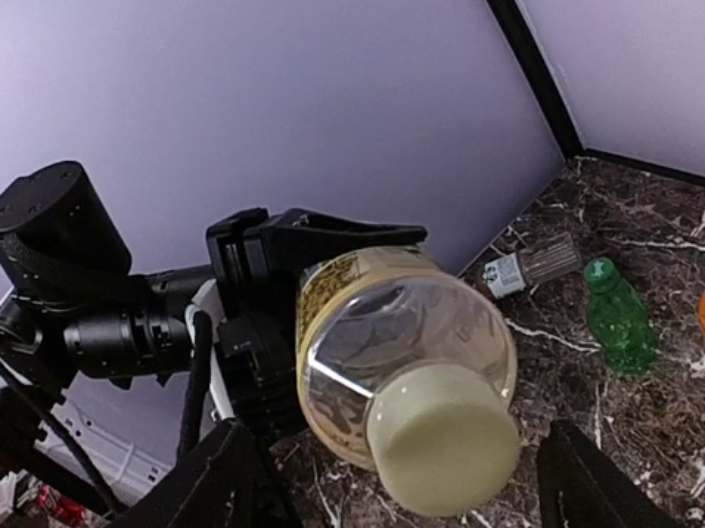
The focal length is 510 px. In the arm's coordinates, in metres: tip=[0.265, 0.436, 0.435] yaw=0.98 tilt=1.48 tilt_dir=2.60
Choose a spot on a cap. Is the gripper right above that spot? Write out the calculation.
Cap: at (441, 429)
Where the gripper would land: (397, 448)
Error right in the image: about 0.011 m
Error up in the image: about 0.000 m
Image right, in the arm's axes = (cos(yaw), sin(yaw)) = (cos(0.98), sin(0.98)) = (0.557, 0.830)
Image up, in the arm's axes = (-sin(yaw), cos(yaw)) = (-0.830, 0.557)
Move = error right * image right + error up * image up = 0.011 * (0.557, 0.830) + 0.000 * (-0.830, 0.557) = (0.006, 0.009) m
Target = tip + move = (0.265, 0.436) + (0.006, 0.009) = (0.271, 0.445) m
Length of the move = sqrt(0.006^2 + 0.009^2) = 0.011 m
Lined up (within 0.02 m)? 0.011 < 0.02, so yes
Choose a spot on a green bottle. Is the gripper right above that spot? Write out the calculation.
Green bottle: at (618, 319)
Where the gripper would land: (397, 448)
Error right in the image: about 0.066 m
Error up in the image: about 0.260 m
Image right, in the arm's axes = (cos(yaw), sin(yaw)) = (cos(0.98), sin(0.98)) = (0.557, 0.830)
Image up, in the arm's axes = (-sin(yaw), cos(yaw)) = (-0.830, 0.557)
Move = error right * image right + error up * image up = 0.066 * (0.557, 0.830) + 0.260 * (-0.830, 0.557) = (-0.179, 0.200) m
Target = tip + move = (0.265, 0.436) + (-0.179, 0.200) = (0.086, 0.636) m
Length of the move = sqrt((-0.179)^2 + 0.200^2) = 0.268 m
Lined up (within 0.02 m)? 0.268 >= 0.02, so no
